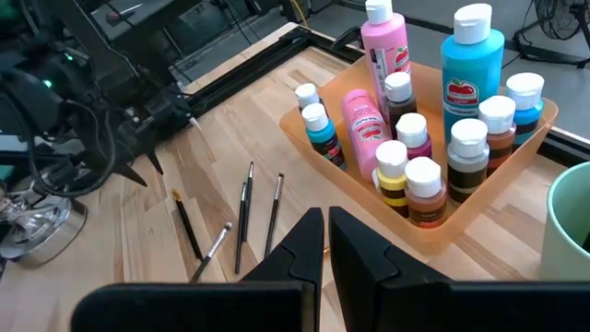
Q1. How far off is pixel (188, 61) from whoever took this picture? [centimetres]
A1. It's about 332.6 centimetres away.

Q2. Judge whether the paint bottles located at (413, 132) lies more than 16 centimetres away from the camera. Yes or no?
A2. Yes

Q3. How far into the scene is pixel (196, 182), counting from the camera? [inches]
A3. That's 19.5 inches.

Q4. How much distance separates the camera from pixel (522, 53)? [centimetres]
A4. Approximately 160.1 centimetres.

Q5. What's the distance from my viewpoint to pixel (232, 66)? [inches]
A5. 29.1 inches from the camera.

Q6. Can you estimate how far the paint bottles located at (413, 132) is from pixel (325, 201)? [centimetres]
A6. About 15.0 centimetres, straight-line.

